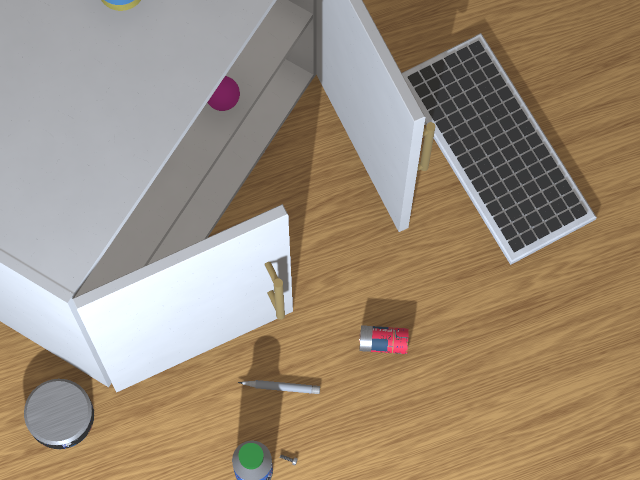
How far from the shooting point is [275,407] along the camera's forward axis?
224.9cm

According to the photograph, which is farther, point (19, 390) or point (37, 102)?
point (19, 390)

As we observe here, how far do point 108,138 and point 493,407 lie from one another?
0.64 metres

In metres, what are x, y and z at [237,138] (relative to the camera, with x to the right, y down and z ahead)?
(-0.110, -0.135, 2.350)

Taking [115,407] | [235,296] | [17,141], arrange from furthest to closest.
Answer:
[115,407], [235,296], [17,141]

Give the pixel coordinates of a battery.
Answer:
[384, 339]

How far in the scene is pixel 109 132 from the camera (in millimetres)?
1945

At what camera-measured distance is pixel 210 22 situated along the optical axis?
1987mm

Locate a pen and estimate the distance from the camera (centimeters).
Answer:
(283, 386), 224.6 centimeters

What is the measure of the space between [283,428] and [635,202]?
0.55m

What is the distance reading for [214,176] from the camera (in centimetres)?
233.3

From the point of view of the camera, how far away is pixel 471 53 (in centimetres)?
238.6

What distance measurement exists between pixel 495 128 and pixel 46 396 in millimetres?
685

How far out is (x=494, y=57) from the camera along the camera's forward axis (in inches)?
93.86

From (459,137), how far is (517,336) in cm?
27.9

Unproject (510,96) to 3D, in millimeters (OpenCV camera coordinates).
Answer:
(255, -192, 2363)

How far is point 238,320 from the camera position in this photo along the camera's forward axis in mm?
2206

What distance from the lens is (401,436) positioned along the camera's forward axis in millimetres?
2237

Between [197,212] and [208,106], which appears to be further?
[197,212]
